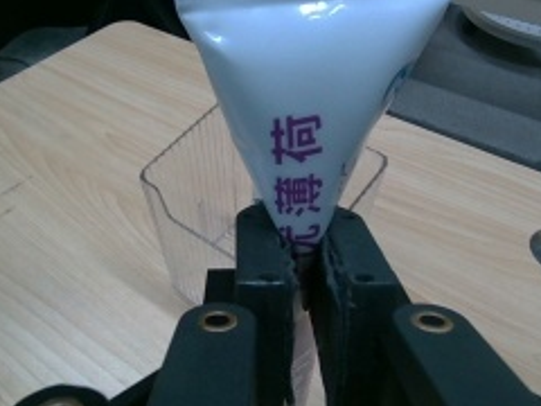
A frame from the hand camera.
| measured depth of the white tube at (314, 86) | 7.7 centimetres |
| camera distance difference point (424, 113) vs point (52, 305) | 115.7 centimetres |
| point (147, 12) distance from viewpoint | 156.7 centimetres |
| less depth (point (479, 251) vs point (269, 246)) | Point (269, 246) |
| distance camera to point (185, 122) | 47.7 centimetres |
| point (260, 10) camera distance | 7.3 centimetres |
